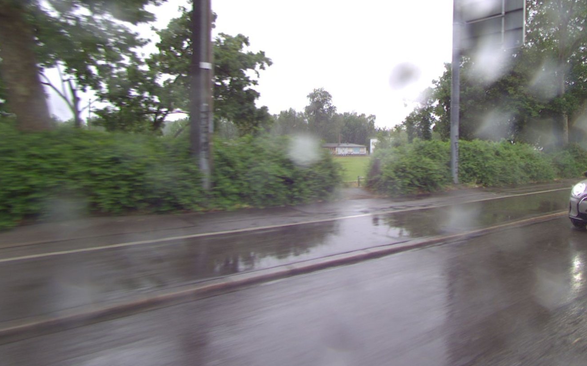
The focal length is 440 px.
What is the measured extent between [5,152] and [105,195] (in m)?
1.58

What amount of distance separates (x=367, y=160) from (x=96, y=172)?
9613 millimetres

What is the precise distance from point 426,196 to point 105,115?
10615mm

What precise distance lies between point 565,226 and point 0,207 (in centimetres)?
958

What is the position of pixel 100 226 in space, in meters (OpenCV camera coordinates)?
(-3.04, 0.65, 7.45)

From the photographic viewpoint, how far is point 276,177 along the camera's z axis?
999cm

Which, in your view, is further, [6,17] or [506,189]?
[506,189]

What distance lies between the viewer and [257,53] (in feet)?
55.8

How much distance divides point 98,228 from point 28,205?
113 cm

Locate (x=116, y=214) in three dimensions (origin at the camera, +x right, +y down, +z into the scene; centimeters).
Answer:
(-312, 53, 828)

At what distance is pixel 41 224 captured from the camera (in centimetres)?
743

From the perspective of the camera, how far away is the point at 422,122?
2336cm

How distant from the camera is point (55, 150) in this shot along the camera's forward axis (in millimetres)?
7600

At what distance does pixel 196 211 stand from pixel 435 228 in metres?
9.33

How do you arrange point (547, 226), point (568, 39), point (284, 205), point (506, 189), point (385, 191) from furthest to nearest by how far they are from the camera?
point (568, 39) > point (506, 189) > point (385, 191) > point (284, 205) > point (547, 226)

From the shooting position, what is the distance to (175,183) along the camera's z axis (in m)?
8.69

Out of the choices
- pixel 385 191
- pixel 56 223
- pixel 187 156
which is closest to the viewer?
pixel 56 223

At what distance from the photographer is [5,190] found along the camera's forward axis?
7.10 metres

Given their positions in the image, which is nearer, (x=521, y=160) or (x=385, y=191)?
(x=385, y=191)

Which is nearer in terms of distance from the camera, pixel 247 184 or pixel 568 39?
pixel 247 184

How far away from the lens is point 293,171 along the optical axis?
10.4 metres

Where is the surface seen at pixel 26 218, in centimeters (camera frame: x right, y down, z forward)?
(-421, 52, 756)

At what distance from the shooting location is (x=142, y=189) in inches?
328
